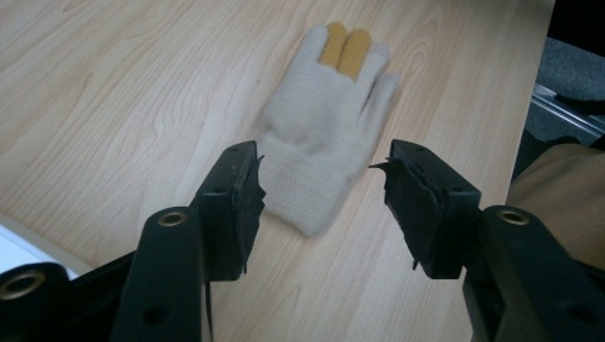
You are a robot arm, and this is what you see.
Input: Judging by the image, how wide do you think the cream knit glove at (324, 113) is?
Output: ~9.1 centimetres
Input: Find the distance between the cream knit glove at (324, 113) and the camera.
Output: ~24.3 centimetres
